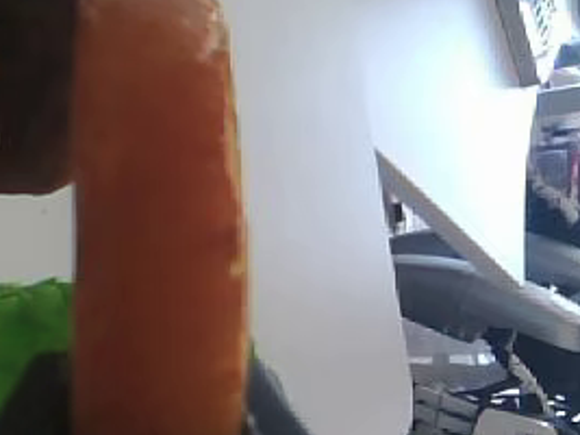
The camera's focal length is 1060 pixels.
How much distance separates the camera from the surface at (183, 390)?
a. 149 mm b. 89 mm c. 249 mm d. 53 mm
b.
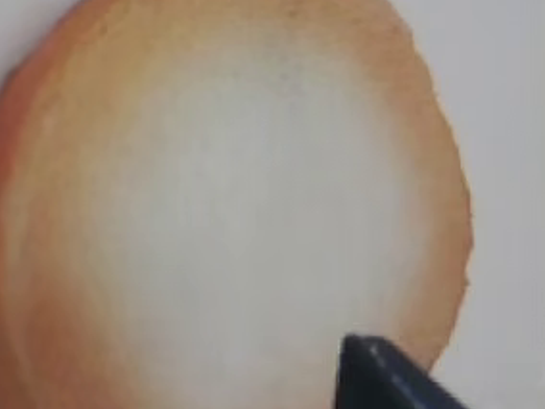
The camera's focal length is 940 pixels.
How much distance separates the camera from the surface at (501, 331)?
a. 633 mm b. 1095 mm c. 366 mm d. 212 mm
d.
